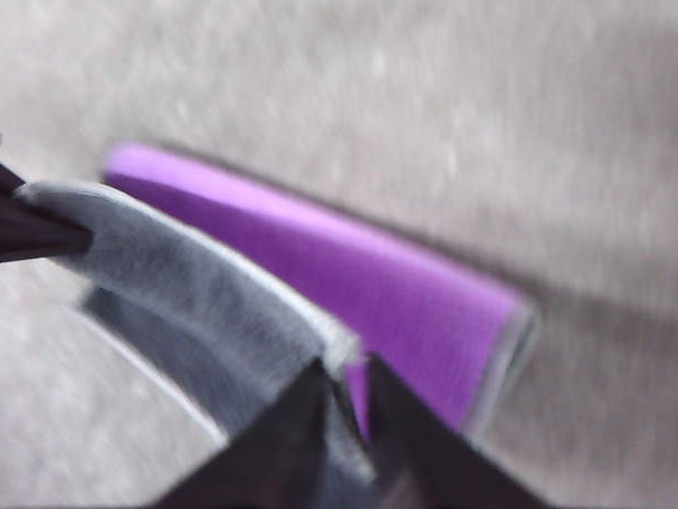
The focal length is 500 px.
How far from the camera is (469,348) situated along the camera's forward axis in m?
0.163

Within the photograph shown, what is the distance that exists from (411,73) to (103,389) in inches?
8.90

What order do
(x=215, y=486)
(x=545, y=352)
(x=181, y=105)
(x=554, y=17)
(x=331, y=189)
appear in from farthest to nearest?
(x=181, y=105) → (x=331, y=189) → (x=554, y=17) → (x=545, y=352) → (x=215, y=486)

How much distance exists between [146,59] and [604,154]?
0.941 feet

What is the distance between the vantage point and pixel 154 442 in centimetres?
24.5

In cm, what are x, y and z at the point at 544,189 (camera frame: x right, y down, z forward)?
(6.9, -2.2, 17.0)

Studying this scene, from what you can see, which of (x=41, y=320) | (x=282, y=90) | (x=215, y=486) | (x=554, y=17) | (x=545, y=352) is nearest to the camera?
(x=215, y=486)

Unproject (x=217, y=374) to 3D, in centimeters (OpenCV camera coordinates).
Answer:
(-5.5, 5.4, 23.0)

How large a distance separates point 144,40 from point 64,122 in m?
0.092

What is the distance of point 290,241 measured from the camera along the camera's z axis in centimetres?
21.3

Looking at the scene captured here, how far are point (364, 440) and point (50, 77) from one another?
0.420 meters

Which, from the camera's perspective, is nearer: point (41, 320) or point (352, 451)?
point (352, 451)

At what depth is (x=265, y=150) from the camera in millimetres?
250

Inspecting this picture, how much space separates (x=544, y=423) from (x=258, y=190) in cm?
14.8

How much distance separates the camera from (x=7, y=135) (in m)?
0.426

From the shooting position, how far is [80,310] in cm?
30.1

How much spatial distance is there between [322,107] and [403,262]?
0.093 m

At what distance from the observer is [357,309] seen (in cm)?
18.8

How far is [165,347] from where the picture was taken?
251 mm

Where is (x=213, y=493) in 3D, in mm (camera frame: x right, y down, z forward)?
(-17, 33, 70)

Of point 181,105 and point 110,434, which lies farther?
point 181,105

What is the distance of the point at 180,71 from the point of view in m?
0.307
